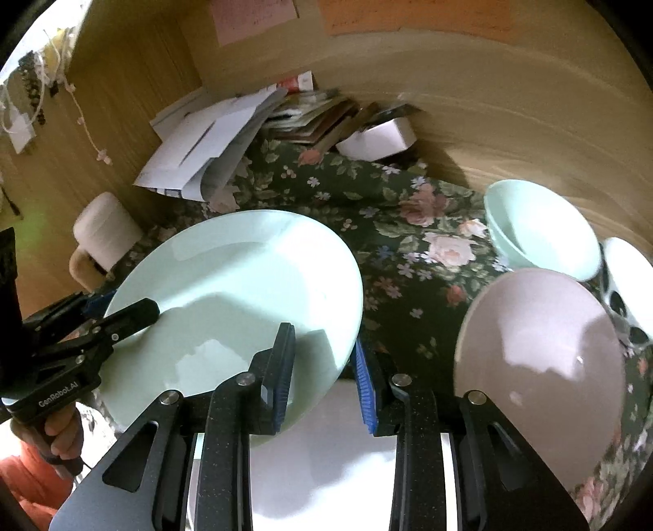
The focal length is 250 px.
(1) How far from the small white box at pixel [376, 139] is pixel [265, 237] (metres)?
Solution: 0.15
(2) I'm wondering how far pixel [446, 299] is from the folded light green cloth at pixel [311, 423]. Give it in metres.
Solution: No folded light green cloth visible
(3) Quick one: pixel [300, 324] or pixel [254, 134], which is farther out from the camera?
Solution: pixel [254, 134]
